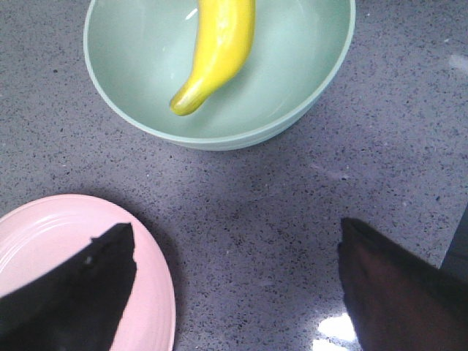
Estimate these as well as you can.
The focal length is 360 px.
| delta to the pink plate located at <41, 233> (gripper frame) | left: 16.3 cm, down: 9.6 cm and forward: 17.6 cm |
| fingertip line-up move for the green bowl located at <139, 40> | left: 7.8 cm and up: 5.9 cm |
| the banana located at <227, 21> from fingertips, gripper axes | left: 0.2 cm, up: 7.4 cm and forward: 17.4 cm |
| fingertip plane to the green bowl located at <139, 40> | 23.0 cm |
